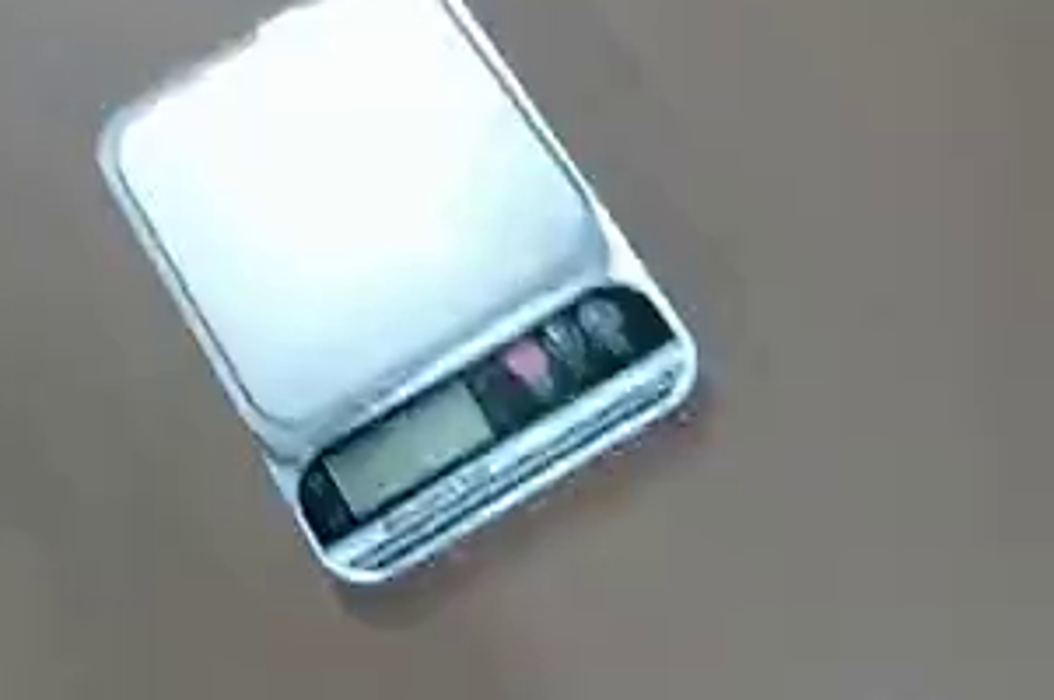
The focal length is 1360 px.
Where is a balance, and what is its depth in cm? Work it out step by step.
Pixel: (435, 330)
Opposite edges: (253, 33), (531, 491)
Size in pixels = √((531 − 253)² + (491 − 33)²) = 536 px
Real size ≈ 19.9 cm
Distance from the camera = focal length × real size ÷ size in pixels = 1360 × 19.9 ÷ 536 = 50.5 cm
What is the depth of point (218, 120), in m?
0.499
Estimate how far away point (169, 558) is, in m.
0.485
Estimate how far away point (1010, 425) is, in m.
0.468
